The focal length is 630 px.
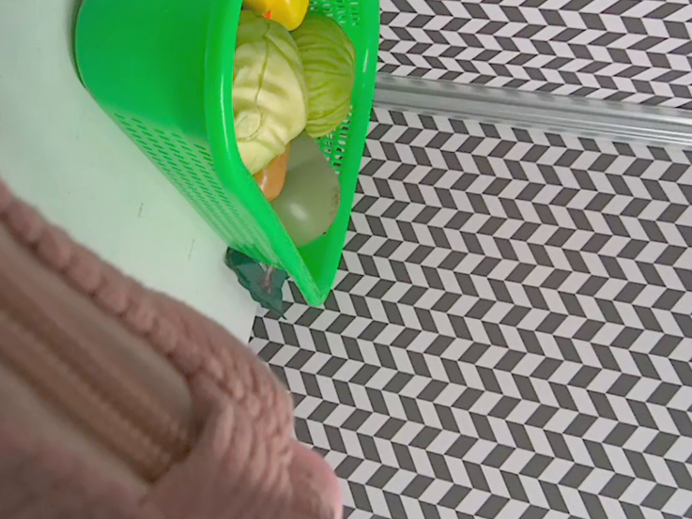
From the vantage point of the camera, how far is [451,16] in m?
0.708

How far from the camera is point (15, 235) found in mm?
76

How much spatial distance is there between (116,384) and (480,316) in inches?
29.22

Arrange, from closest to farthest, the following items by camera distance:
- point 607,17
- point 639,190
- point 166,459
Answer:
point 166,459 → point 607,17 → point 639,190

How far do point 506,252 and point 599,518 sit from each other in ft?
0.907

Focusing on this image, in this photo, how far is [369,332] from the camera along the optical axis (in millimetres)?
802

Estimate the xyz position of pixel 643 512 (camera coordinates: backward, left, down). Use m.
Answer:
(-0.737, -0.296, 0.239)

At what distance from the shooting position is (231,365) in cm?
9.1

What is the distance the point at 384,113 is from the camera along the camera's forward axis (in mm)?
854

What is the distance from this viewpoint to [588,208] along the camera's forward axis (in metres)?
0.815

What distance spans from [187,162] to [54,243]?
25.5 cm

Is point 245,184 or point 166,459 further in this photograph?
point 245,184

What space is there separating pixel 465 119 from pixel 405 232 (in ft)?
0.529

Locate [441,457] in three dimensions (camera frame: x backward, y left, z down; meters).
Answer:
(-0.765, -0.100, 0.205)

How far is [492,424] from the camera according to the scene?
2.526ft

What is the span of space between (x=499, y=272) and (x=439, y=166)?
0.143m

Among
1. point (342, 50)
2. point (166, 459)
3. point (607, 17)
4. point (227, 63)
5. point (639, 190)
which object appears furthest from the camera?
point (639, 190)

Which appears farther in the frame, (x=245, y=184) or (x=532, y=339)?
(x=532, y=339)

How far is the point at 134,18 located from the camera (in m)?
0.267

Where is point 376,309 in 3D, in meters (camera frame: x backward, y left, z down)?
(-0.807, -0.032, 0.055)

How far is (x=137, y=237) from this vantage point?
0.401m

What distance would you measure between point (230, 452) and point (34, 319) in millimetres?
29

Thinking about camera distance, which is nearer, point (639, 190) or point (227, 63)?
point (227, 63)
